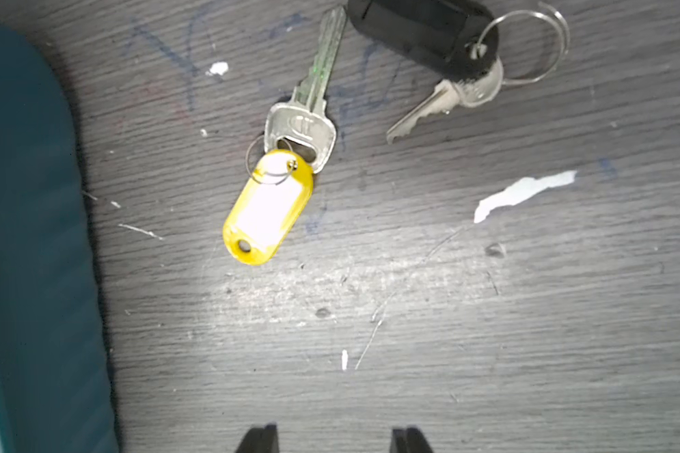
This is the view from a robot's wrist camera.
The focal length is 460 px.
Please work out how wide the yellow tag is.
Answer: 2.3 cm
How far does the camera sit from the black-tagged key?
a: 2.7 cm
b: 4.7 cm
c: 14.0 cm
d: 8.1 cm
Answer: c: 14.0 cm
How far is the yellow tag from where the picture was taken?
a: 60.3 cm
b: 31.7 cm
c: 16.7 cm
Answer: c: 16.7 cm
